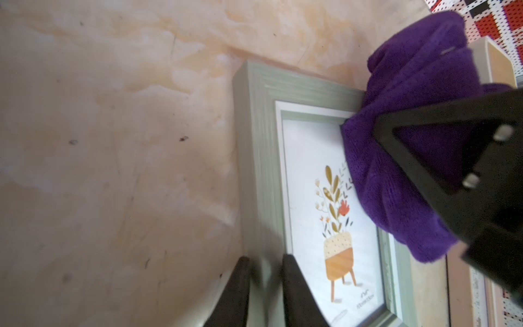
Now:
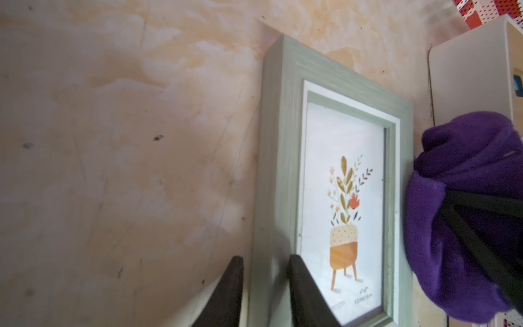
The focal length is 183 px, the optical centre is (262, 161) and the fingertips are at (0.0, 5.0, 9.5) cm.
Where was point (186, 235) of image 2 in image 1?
[206, 229]
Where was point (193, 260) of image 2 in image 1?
[212, 254]
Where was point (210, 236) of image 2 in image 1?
[227, 231]
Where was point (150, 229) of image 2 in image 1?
[175, 223]
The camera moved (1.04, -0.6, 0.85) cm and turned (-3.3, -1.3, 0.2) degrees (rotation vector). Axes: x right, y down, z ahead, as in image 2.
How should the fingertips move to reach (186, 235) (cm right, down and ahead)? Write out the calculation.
In image 1: (206, 229)
Lens distortion: small
Corrected for the turn = (206, 229) rotated by (3.3, 1.3, -0.2) degrees = (212, 217)
Shift in x = 212 − 186 = 26 px
Pixels from centre = 212 − 262 = -50 px
Depth = (focal length × move right − pixels from centre × move ahead) ÷ shift = (183 × 1.04 − (-50) × 0.85) ÷ 26 = (190.32 − (-42.5)) ÷ 26 = 232.82 ÷ 26 = 9.0 cm
Right of the camera ≈ -3.7 cm
Down from the camera ≈ 3.4 cm
Offset = (right, down, depth) − fingertips = (-3.7, 3.4, 9.0) − (0.0, 5.0, 9.5) = (-3.7, -1.6, -0.5) cm
Between the fingers? maybe
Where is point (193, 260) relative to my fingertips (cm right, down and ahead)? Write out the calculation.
In image 1: (212, 254)
Lens distortion: small
Corrected for the turn = (212, 254) rotated by (3.3, 1.3, -0.2) degrees = (218, 241)
Shift in x = 218 − 193 = 25 px
Pixels from centre = 218 − 262 = -44 px
Depth = (focal length × move right − pixels from centre × move ahead) ÷ shift = (183 × 1.04 − (-44) × 0.85) ÷ 25 = (190.32 − (-37.4)) ÷ 25 = 227.72 ÷ 25 = 9.1 cm
Right of the camera ≈ -3.4 cm
Down from the camera ≈ 4.6 cm
Offset = (right, down, depth) − fingertips = (-3.4, 4.6, 9.1) − (0.0, 5.0, 9.5) = (-3.4, -0.4, -0.4) cm
Between the fingers? maybe
